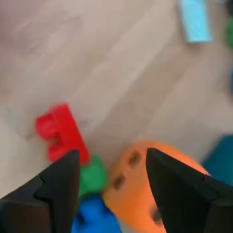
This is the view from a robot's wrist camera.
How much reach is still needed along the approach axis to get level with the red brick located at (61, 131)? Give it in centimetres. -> 8.8 cm
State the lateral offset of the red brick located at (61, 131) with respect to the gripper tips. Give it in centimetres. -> left: 4.0 cm
